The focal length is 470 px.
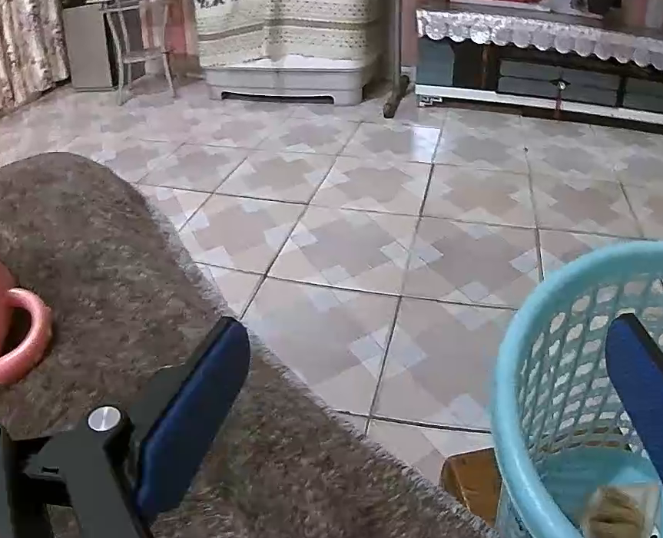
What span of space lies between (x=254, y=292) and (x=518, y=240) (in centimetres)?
64.1

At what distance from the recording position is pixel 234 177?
4.734ft

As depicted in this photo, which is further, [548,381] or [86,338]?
[548,381]

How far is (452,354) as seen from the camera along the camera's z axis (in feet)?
2.811

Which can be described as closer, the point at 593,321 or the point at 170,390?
the point at 170,390

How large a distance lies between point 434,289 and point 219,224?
0.597 metres

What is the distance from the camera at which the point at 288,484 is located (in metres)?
0.172

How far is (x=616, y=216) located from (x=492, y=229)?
1.270ft

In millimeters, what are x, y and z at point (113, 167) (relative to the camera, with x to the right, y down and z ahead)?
(-800, -328, 1562)

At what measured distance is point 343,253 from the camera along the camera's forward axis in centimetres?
112.0

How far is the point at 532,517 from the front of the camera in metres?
0.151

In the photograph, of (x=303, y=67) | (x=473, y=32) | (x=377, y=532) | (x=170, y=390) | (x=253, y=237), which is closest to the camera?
(x=170, y=390)

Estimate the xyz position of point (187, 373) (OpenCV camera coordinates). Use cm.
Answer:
(-3.1, 2.2, 9.6)

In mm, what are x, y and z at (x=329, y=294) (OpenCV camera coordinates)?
(-6, 54, 1015)

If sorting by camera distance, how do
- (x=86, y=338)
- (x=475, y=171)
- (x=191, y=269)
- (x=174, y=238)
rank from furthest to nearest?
(x=475, y=171)
(x=174, y=238)
(x=191, y=269)
(x=86, y=338)

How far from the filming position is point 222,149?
1.626 metres

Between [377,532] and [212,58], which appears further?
[212,58]

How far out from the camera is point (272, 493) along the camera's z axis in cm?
16.9

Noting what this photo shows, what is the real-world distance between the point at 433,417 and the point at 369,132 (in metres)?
1.186

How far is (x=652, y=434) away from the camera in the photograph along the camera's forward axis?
78 millimetres

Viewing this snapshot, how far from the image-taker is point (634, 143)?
5.026 feet

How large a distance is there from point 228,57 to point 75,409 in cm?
195.4

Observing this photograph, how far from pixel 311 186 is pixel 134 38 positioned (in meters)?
1.593
